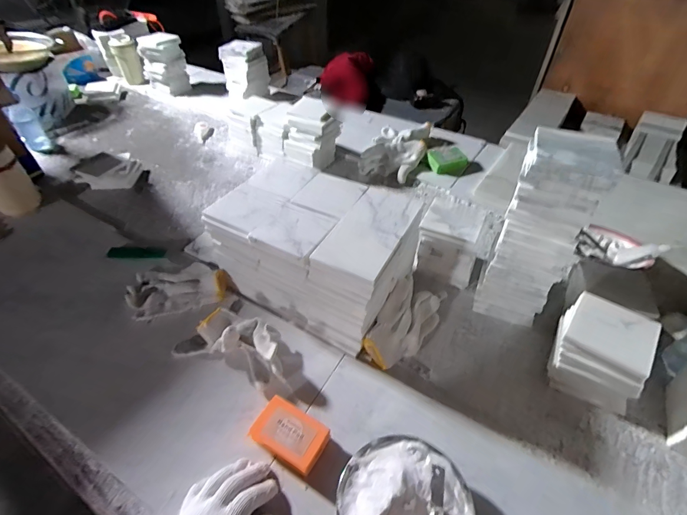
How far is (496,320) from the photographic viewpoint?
66.3 centimetres

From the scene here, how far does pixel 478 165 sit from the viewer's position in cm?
102.4

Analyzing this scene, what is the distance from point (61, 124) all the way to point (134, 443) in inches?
49.68

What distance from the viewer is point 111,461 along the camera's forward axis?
0.500 meters

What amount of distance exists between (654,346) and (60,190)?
1247 mm

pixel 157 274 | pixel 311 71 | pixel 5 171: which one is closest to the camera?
pixel 157 274

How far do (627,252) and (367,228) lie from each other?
1.840 ft

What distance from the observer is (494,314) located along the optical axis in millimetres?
658

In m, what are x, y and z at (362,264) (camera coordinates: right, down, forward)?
(0.026, 0.010, 0.506)

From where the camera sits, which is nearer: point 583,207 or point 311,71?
point 583,207

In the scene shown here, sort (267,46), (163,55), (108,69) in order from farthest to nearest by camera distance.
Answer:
(267,46) > (108,69) > (163,55)

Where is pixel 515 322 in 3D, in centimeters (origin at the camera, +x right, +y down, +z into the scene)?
(30.1, 11.4, 64.4)

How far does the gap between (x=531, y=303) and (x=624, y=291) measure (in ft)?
0.488

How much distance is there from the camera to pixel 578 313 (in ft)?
1.778

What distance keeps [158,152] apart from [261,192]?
2.460ft

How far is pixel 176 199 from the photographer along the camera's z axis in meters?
0.924

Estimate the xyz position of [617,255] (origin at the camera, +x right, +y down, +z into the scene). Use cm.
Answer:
(55.0, -0.4, 73.9)

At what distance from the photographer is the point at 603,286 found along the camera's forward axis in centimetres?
62.3

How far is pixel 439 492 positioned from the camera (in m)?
0.396

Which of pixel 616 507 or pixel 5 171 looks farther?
pixel 5 171

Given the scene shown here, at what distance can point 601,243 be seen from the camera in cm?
77.3

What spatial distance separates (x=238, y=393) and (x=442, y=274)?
421 mm

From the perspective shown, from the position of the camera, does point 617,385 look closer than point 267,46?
Yes
